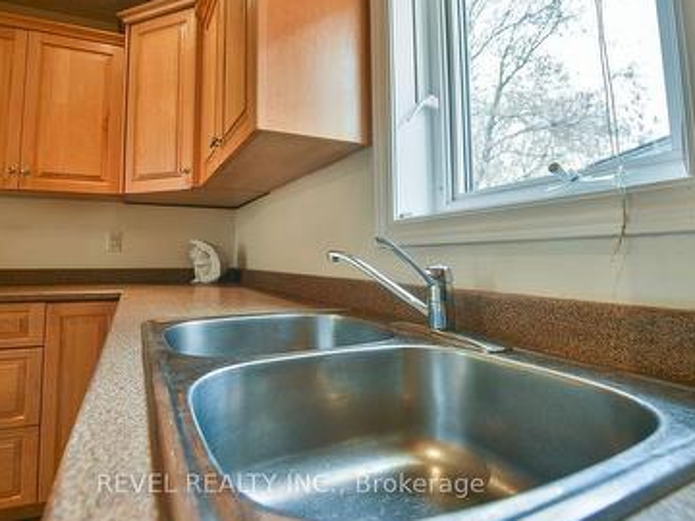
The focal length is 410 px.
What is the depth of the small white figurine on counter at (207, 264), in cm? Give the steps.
Edges: (204, 240), (204, 284)
Actual size ≈ 23.6 cm
Size in the image = 284 - 240 = 44 px
Distance = focal length × actual size / size in the image = 410 × 23.6 / 44 = 219.9 cm
